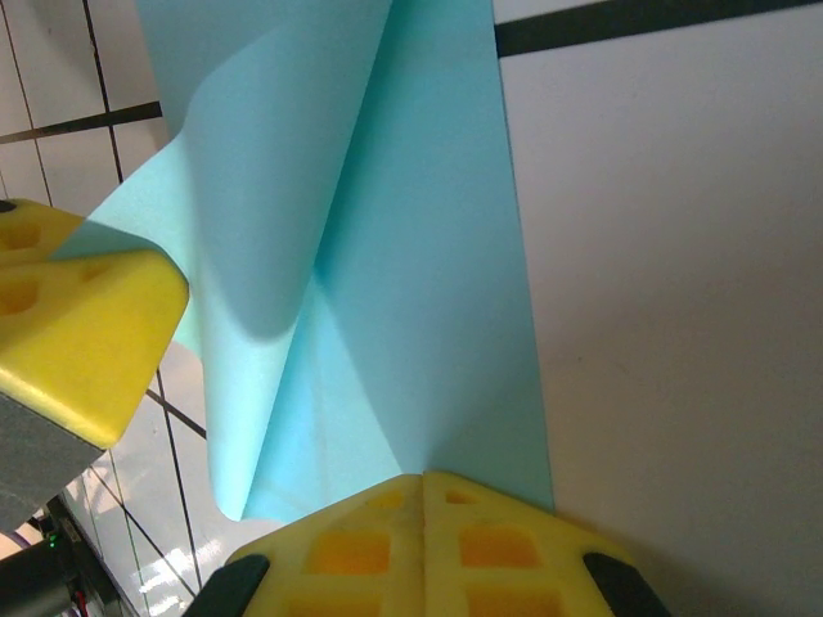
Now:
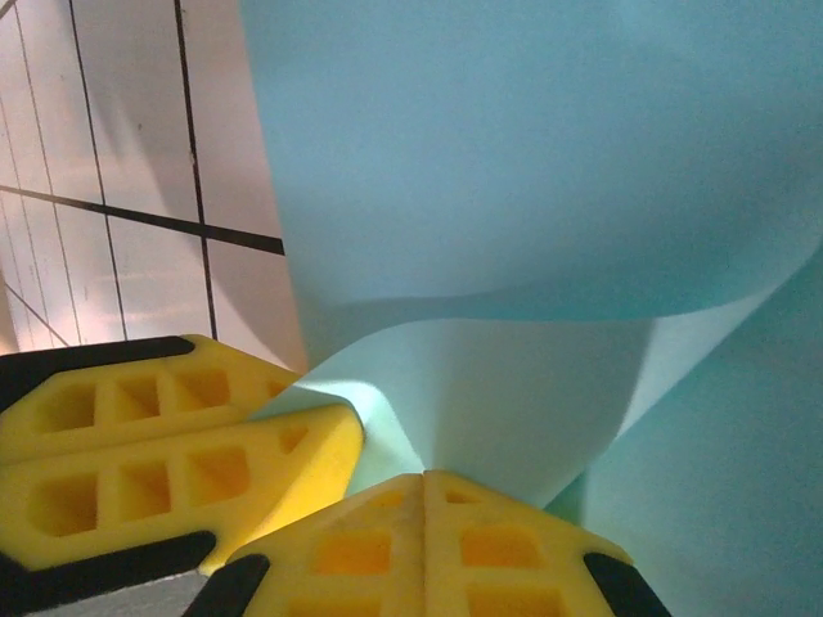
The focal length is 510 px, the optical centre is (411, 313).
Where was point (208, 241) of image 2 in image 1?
[114, 127]
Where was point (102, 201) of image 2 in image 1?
[30, 125]
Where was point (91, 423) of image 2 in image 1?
out of view
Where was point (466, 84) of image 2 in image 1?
out of view
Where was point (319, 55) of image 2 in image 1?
out of view
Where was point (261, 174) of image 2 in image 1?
[142, 39]
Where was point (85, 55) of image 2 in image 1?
out of view
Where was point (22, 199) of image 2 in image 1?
out of view
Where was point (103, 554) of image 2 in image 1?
out of view
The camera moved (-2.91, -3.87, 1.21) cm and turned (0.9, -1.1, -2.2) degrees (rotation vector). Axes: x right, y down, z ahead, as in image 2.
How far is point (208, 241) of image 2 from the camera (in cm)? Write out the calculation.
In image 1: (114, 127)
Lens distortion: small
Corrected for the turn = (114, 127) rotated by (-0.9, 1.1, 2.2) degrees = (136, 127)
Parallax in y = 127 - 241 = -114 px
Pixels from centre = 127 - 313 = -186 px
Depth = (focal length * move down - pixels from centre * move ahead) / parallax = (510 * (-3.87) - (-186) * 1.21) / (-114) = (-1973.7 - (-225.06)) / (-114) = -1748.64 / (-114) = 15.3 cm
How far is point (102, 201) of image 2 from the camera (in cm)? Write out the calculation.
In image 1: (30, 125)
Lens distortion: small
Corrected for the turn = (30, 125) rotated by (-0.9, 1.1, 2.2) degrees = (54, 123)
Parallax in y = 123 - 201 = -78 px
Pixels from centre = 123 - 313 = -190 px
Depth = (focal length * move down - pixels from centre * move ahead) / parallax = (510 * (-3.87) - (-190) * 1.21) / (-78) = (-1973.7 - (-229.9)) / (-78) = -1743.8 / (-78) = 22.4 cm
